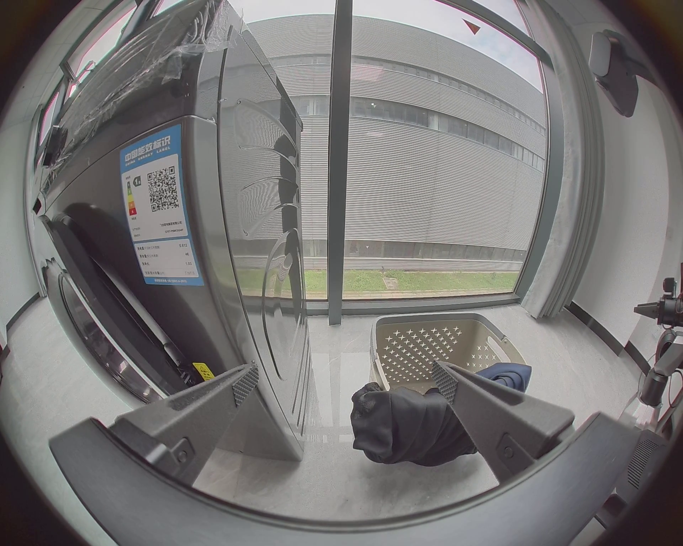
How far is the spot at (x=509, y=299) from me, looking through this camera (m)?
1.100 m

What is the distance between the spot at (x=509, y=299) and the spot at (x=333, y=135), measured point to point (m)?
1.575 m

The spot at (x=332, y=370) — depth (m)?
0.698 m

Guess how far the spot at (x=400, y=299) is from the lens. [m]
1.092 m

